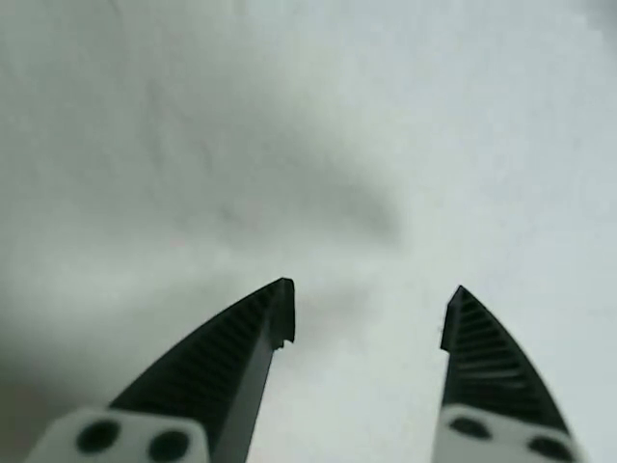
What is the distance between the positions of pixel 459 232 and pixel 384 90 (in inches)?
2.12

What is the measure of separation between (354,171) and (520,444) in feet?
0.296

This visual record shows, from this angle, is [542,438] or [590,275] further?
[590,275]

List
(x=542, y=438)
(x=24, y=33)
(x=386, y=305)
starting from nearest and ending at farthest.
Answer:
1. (x=542, y=438)
2. (x=24, y=33)
3. (x=386, y=305)

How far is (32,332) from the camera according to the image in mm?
146

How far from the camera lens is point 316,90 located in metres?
0.134

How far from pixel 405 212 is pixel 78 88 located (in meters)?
0.107

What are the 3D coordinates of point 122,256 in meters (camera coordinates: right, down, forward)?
(-0.058, 0.010, 0.142)

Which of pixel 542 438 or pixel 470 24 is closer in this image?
pixel 542 438

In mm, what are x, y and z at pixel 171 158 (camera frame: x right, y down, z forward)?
(-41, -21, 136)

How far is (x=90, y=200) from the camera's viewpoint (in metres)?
0.137

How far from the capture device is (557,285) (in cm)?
15.6

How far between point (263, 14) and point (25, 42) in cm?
6.9

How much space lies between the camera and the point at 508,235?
0.491ft

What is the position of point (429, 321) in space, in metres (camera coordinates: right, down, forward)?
(0.045, 0.034, 0.156)

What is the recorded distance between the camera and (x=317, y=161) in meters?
0.139

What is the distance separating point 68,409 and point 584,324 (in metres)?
0.187

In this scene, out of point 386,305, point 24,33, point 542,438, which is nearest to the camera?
point 542,438

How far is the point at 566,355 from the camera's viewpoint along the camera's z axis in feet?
0.536

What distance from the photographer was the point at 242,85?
132mm

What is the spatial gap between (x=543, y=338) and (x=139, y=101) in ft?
0.525

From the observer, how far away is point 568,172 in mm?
146
